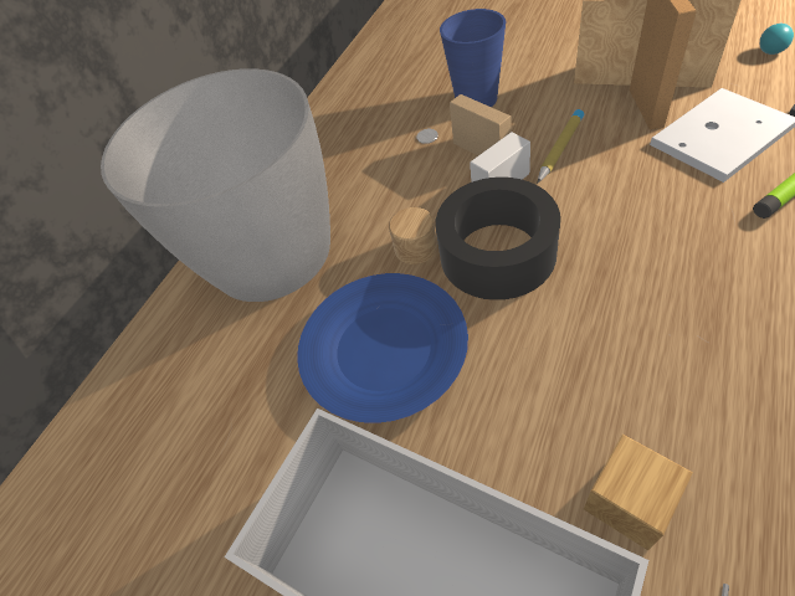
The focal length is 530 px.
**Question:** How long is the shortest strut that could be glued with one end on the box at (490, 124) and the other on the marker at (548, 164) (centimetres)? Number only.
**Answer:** 3.8

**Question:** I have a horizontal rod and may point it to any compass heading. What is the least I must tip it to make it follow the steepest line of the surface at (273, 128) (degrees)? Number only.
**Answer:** 83

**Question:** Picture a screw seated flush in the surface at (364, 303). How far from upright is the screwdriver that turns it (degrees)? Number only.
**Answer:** 25

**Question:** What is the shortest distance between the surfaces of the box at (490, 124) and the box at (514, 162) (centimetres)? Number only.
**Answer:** 0.6

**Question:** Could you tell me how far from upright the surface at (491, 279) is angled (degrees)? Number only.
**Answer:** 0

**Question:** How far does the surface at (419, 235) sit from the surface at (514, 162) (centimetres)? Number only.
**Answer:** 13.5

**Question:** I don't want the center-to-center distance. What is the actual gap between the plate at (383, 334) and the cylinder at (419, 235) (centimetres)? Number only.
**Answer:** 2.3

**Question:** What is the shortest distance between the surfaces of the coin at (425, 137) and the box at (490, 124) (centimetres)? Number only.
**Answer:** 2.3

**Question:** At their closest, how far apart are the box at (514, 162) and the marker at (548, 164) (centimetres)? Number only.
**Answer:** 1.0

